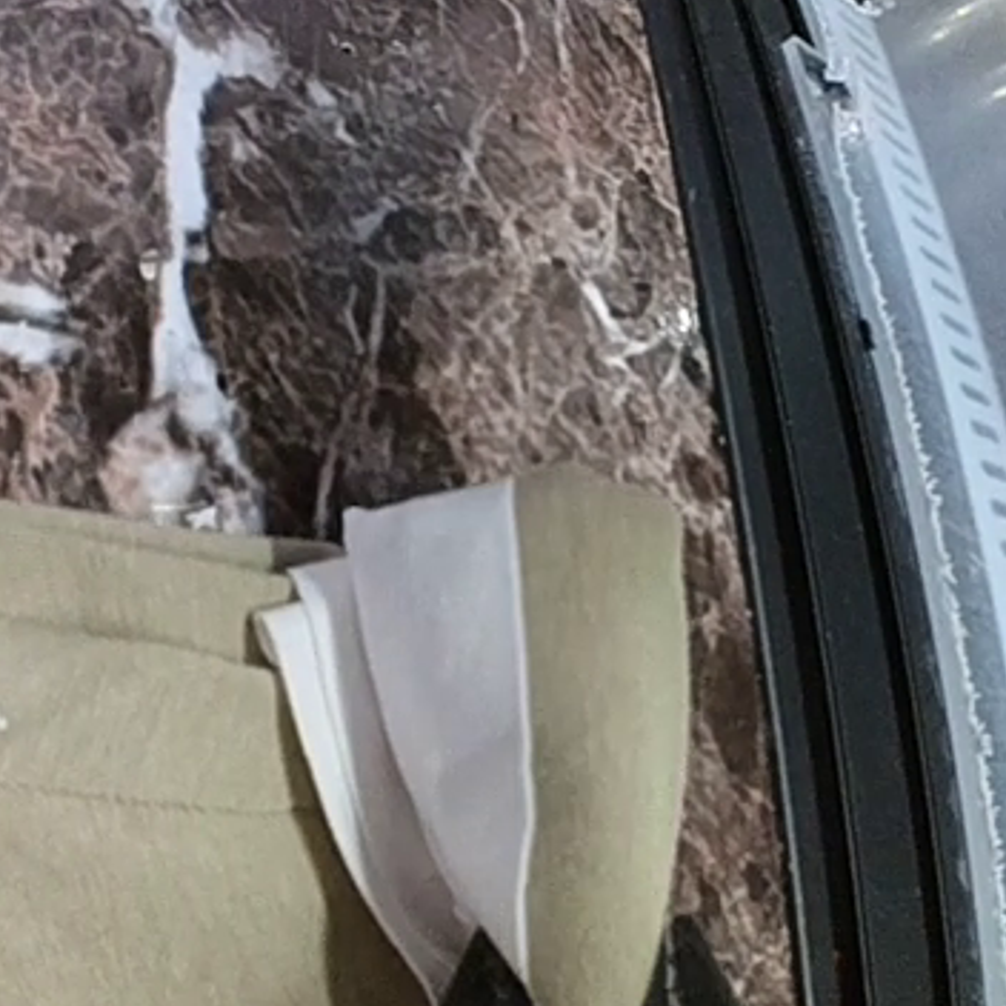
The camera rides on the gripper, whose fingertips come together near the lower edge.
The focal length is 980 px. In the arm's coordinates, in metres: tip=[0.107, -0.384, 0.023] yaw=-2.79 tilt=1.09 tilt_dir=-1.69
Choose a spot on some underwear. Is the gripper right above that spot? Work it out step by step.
Underwear: at (18, 838)
Going straight down, the gripper lands at: (497, 958)
Gap right in the image ≈ -0.057 m
Gap up in the image ≈ 0.007 m
Image right, in the arm's axes = (cos(yaw), sin(yaw)) = (cos(-2.79), sin(-2.79)) = (-0.939, -0.344)
Image up, in the arm's axes = (-sin(yaw), cos(yaw)) = (0.344, -0.939)
Move = gap right × image right + gap up × image up = -0.057 × (-0.939, -0.344) + 0.007 × (0.344, -0.939) = (0.056, 0.013) m
New position = tip + move = (0.107, -0.384) + (0.056, 0.013) = (0.163, -0.371) m
Length of the move = √(0.056² + 0.013²) = 0.057 m
Lined up (within 0.02 m)? 0.057 ≥ 0.02, so no
